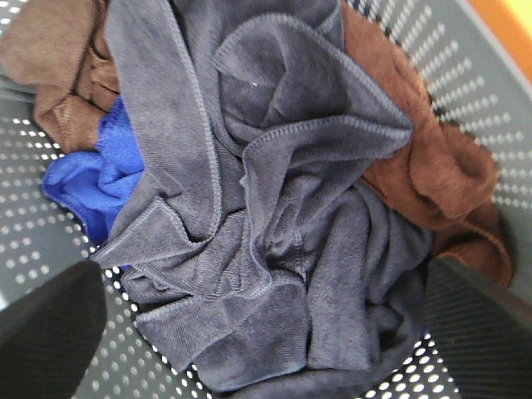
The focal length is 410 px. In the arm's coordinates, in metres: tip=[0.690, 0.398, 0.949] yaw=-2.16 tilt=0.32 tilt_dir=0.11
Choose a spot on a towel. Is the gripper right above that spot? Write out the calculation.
Towel: at (274, 225)
Spot straight below the gripper: (310, 199)
Gap right in the image ≈ -0.024 m
Gap up in the image ≈ -0.017 m
Image right, in the arm's axes = (cos(yaw), sin(yaw)) = (cos(-2.16), sin(-2.16)) = (-0.556, -0.831)
Image up, in the arm's axes = (-sin(yaw), cos(yaw)) = (0.831, -0.556)
Move = gap right × image right + gap up × image up = -0.024 × (-0.556, -0.831) + (-0.017) × (0.831, -0.556) = (-0.001, 0.029) m
Target = tip + move = (0.690, 0.398) + (-0.001, 0.029) = (0.689, 0.427) m
Length of the move = √((-0.001)² + 0.029²) = 0.029 m
Lined up (within 0.02 m)? 0.029 ≥ 0.02, so no
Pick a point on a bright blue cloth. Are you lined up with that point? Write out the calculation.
Bright blue cloth: at (92, 182)
Spot straight below the gripper: (310, 199)
Gap right in the image ≈ -0.155 m
Gap up in the image ≈ 0.008 m
Image right, in the arm's axes = (cos(yaw), sin(yaw)) = (cos(-2.16), sin(-2.16)) = (-0.556, -0.831)
Image up, in the arm's axes = (-sin(yaw), cos(yaw)) = (0.831, -0.556)
Move = gap right × image right + gap up × image up = -0.155 × (-0.556, -0.831) + 0.008 × (0.831, -0.556) = (0.093, 0.124) m
Target = tip + move = (0.690, 0.398) + (0.093, 0.124) = (0.783, 0.522) m
Length of the move = √(0.093² + 0.124²) = 0.155 m
Lined up (within 0.02 m)? 0.155 ≥ 0.02, so no
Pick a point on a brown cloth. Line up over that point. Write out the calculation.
Brown cloth: at (416, 157)
Spot straight below the gripper: (310, 199)
Gap right in the image ≈ 0.063 m
Gap up in the image ≈ 0.033 m
Image right, in the arm's axes = (cos(yaw), sin(yaw)) = (cos(-2.16), sin(-2.16)) = (-0.556, -0.831)
Image up, in the arm's axes = (-sin(yaw), cos(yaw)) = (0.831, -0.556)
Move = gap right × image right + gap up × image up = 0.063 × (-0.556, -0.831) + 0.033 × (0.831, -0.556) = (-0.008, -0.071) m
Target = tip + move = (0.690, 0.398) + (-0.008, -0.071) = (0.682, 0.327) m
Length of the move = √((-0.008)² + (-0.071)²) = 0.071 m
Lined up to begin with (within 0.02 m)? 0.071 ≥ 0.02, so no
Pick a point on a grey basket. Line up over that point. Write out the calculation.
Grey basket: at (25, 233)
Spot straight below the gripper: (310, 199)
Gap right in the image ≈ -0.169 m
Gap up in the image ≈ -0.019 m
Image right, in the arm's axes = (cos(yaw), sin(yaw)) = (cos(-2.16), sin(-2.16)) = (-0.556, -0.831)
Image up, in the arm's axes = (-sin(yaw), cos(yaw)) = (0.831, -0.556)
Move = gap right × image right + gap up × image up = -0.169 × (-0.556, -0.831) + (-0.019) × (0.831, -0.556) = (0.078, 0.151) m
Target = tip + move = (0.690, 0.398) + (0.078, 0.151) = (0.768, 0.549) m
Length of the move = √(0.078² + 0.151²) = 0.170 m
Lined up to begin with (within 0.02 m)? 0.170 ≥ 0.02, so no
